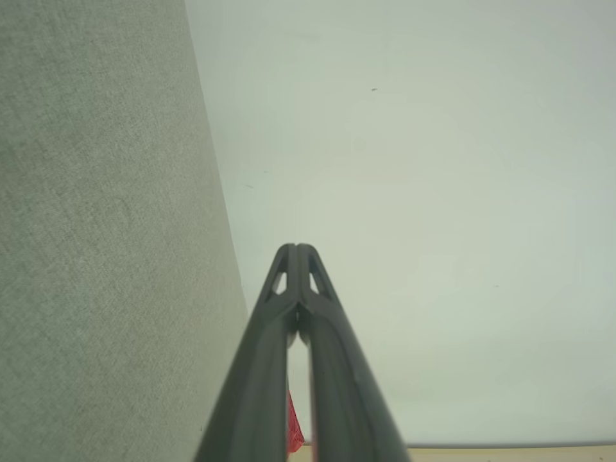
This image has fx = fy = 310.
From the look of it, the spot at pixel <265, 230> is 60 cm from the camera.
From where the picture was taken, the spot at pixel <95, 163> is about 18 cm away.
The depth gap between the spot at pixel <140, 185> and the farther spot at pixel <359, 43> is 21 cm.
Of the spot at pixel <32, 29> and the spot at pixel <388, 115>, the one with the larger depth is the spot at pixel <388, 115>.
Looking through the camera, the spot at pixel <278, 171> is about 53 cm away.
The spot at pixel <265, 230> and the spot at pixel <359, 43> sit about 34 cm from each other.
